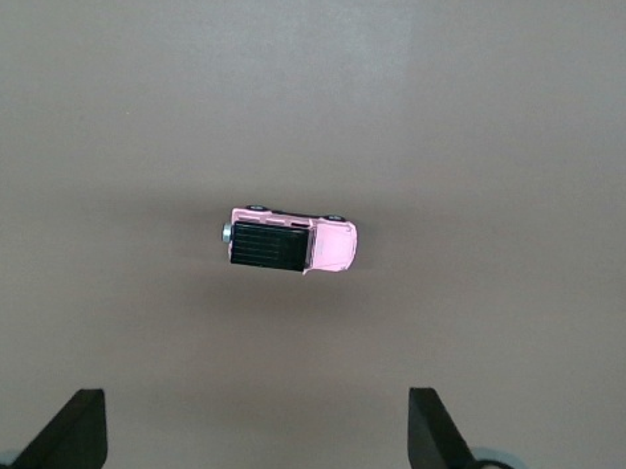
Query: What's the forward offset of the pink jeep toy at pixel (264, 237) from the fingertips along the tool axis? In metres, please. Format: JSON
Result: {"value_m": 0.319}
